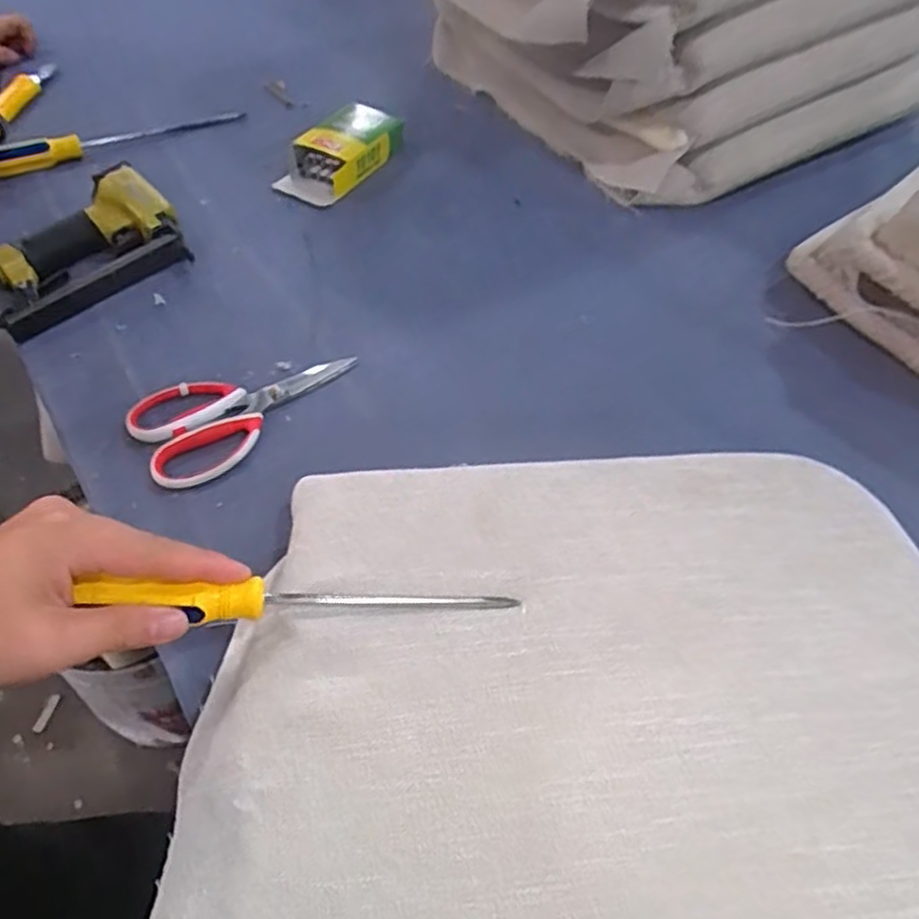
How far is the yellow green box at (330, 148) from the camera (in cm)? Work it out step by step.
Edge pixels: (285, 194), (388, 113)
Actual size ~ 14.4 cm
Size in the image = sqrt((388 - 285)**2 + (194 - 113)**2) = 131 px
Focal length ~ 720 px
Depth = focal length * actual size / size in the image = 720 * 14.4 / 131 = 79.1 cm
